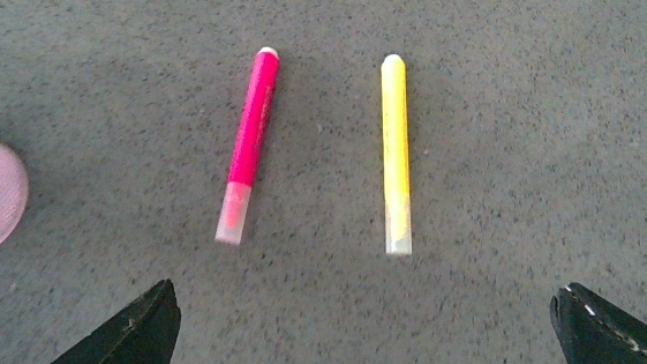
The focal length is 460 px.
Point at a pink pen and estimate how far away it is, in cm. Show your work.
Location: (256, 111)
Endpoints: (226, 242), (270, 47)
Size in the image = √((270 − 226)² + (242 − 47)²) = 200 px
Physical size ≈ 13.5 cm
Depth = focal length × physical size / size in the image = 460 × 13.5 / 200 = 31.1 cm
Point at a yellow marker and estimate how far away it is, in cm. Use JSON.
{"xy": [392, 68], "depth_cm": 30.6}
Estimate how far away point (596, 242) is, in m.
0.279
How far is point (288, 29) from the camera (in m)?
0.331
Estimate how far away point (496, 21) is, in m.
0.329
